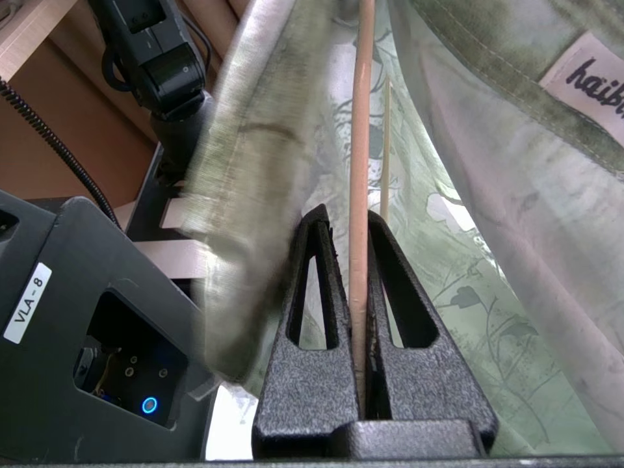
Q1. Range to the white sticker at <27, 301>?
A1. 0.212 m

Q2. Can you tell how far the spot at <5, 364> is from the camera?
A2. 0.197 m

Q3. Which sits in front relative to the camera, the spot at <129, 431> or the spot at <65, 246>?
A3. the spot at <65, 246>

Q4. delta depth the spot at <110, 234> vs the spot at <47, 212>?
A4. 0.044 m

